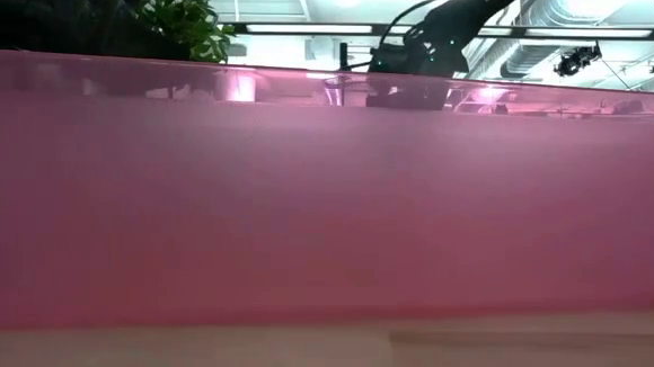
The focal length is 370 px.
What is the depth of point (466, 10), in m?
0.528
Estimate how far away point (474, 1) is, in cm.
53.3
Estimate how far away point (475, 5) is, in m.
0.531
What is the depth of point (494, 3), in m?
0.527
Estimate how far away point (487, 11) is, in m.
0.538
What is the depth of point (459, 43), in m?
0.566
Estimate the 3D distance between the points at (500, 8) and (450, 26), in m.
0.083
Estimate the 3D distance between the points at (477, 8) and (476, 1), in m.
0.011
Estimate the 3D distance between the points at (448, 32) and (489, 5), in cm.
6.8
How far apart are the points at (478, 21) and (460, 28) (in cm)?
3.6
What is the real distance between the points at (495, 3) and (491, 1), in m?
0.012
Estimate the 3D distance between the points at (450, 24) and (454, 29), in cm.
1.1
